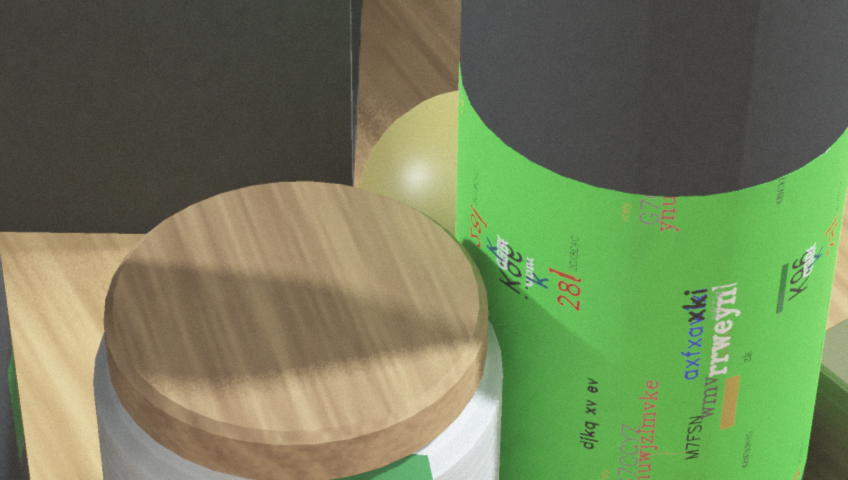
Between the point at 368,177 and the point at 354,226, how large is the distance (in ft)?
0.443

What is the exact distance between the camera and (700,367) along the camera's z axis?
576 mm

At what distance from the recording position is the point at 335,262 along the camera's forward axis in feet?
1.868

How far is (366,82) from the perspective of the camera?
0.821 metres

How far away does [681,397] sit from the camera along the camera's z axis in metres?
0.581

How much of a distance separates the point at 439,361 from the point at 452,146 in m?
0.158

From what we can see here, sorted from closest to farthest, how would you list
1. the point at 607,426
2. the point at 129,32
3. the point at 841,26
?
the point at 841,26 < the point at 607,426 < the point at 129,32

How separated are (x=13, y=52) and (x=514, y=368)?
8.00 inches

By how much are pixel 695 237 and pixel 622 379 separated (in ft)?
0.145

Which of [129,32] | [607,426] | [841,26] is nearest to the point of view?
[841,26]

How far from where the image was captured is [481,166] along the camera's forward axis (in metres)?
0.568

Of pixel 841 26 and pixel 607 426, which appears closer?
pixel 841 26

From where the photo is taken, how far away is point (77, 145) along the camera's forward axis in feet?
2.442

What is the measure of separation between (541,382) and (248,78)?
0.576 ft

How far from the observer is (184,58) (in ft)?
2.372

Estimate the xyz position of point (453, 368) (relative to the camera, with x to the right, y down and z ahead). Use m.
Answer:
(0.006, 0.027, 0.545)

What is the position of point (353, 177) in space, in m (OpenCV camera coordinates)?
(-0.021, -0.019, 0.778)

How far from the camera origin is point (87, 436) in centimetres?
70.5

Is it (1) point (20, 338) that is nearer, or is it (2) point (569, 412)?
(2) point (569, 412)

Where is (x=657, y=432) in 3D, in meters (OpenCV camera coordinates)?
(0.052, 0.043, 0.588)

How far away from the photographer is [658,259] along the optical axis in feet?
1.816

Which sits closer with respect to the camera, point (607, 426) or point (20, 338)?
point (607, 426)

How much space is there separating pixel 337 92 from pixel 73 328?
0.327ft
